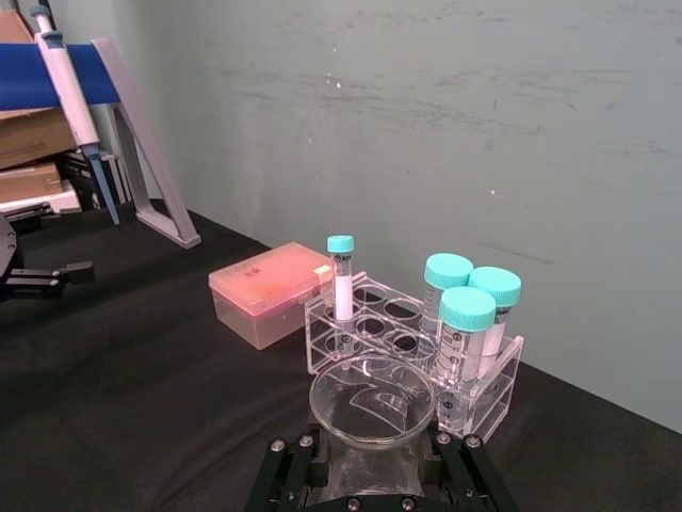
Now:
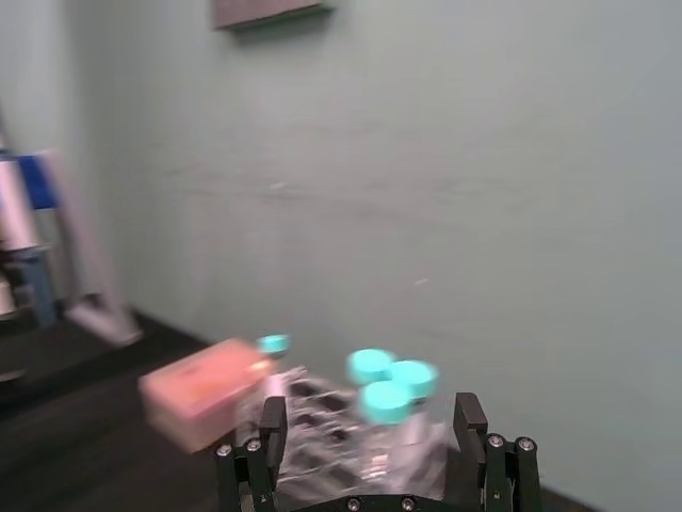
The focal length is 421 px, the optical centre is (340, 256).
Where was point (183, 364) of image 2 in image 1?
[246, 265]
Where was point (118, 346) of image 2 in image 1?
[181, 247]
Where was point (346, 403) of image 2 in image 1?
[414, 311]
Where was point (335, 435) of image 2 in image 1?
[399, 345]
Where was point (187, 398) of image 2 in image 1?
[252, 297]
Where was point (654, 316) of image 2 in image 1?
out of view
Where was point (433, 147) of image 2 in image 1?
[523, 31]
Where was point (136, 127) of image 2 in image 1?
[189, 23]
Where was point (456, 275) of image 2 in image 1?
[535, 185]
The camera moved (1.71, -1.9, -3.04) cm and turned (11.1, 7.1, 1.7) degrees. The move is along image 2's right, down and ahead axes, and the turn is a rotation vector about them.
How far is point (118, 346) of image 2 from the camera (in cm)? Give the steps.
Same point in image 1: (181, 247)
Lens distortion: small
Corrected for the turn = (181, 247) rotated by (-11.1, -7.1, -1.7) degrees = (116, 337)
Disparity in y = 337 − 346 = -9 px, too small to triangulate
Depth by eye ≈ 60.2 cm
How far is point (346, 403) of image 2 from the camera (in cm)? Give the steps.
Same point in image 1: (414, 311)
Lens distortion: small
Corrected for the turn = (414, 311) rotated by (-11.1, -7.1, -1.7) degrees = (366, 394)
Disparity in x = 366 − 346 = 20 px
Pixels from centre = 366 − 340 = 26 px
Depth = (focal length × move right − pixels from centre × move ahead) / disparity = (421 × 1.71 − 26 × (-3.04)) / 20 = (719.91 − (-79.04)) / 20 = 798.95 / 20 = 39.9 cm
